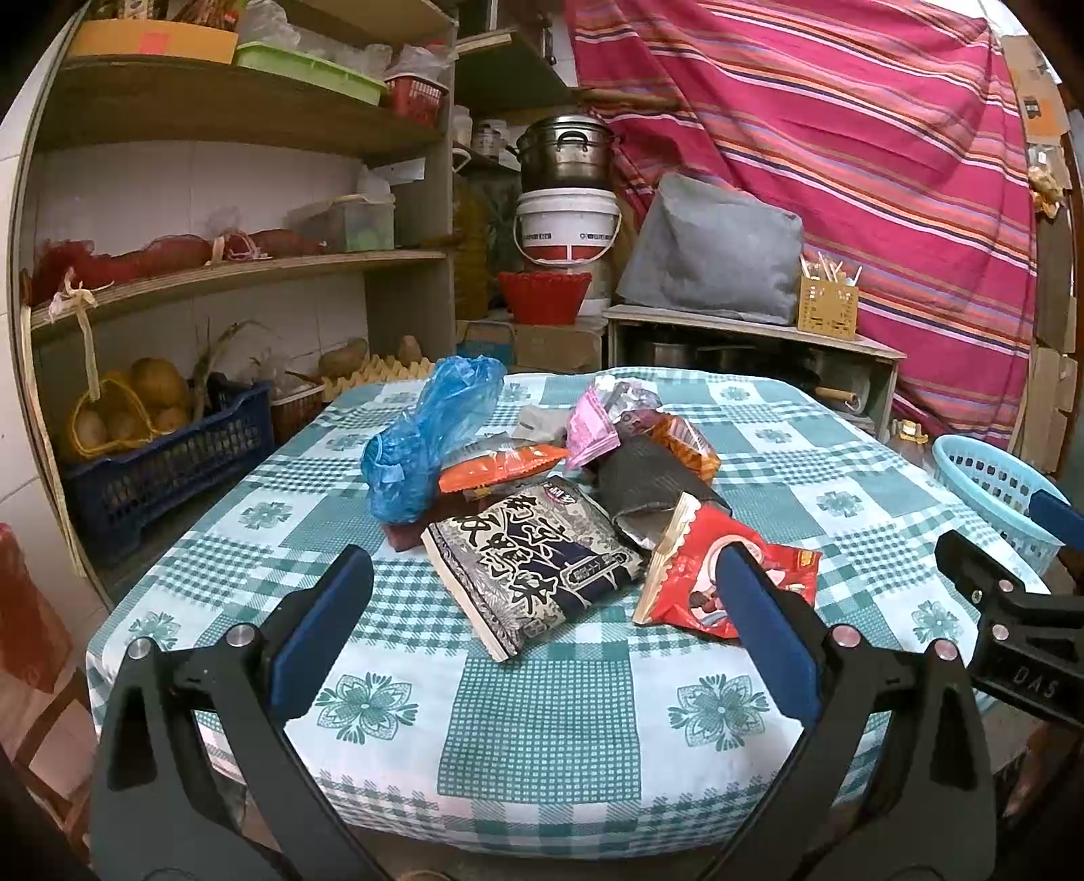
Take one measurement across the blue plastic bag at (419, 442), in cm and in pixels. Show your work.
Real size ~ 12.4 cm
Opposite edges: (371, 514), (477, 357)
Apparent size = sqrt((477 - 371)**2 + (514 - 357)**2) = 189 px
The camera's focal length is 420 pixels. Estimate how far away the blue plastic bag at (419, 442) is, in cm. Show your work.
Depth = focal length * real size / apparent size = 420 * 12.4 / 189 = 27.6 cm
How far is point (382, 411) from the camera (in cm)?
51.6
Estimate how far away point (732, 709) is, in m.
0.142
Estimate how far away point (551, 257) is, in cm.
109.3
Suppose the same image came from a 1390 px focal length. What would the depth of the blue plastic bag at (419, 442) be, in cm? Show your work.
Depth = focal length * real size / apparent size = 1390 * 12.4 / 189 = 91.2 cm
